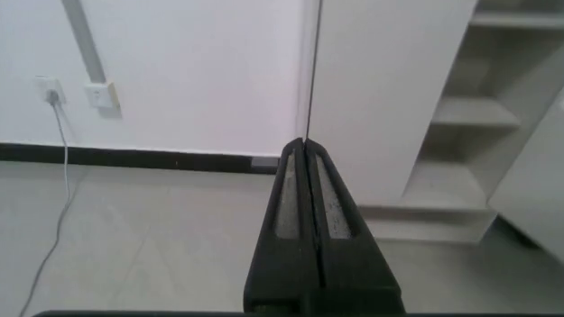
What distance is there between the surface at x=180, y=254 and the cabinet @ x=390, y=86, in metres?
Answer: Close to 0.575 metres.
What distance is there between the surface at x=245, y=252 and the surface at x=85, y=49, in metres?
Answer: Close to 0.613 metres.
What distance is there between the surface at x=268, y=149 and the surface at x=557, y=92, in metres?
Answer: Close to 0.620 metres.
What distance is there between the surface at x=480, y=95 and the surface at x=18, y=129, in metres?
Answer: Close to 1.230 metres.
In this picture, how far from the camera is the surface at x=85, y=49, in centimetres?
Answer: Approximately 68.2 centimetres.
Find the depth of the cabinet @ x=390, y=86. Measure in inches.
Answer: Estimated at 19.1 inches.
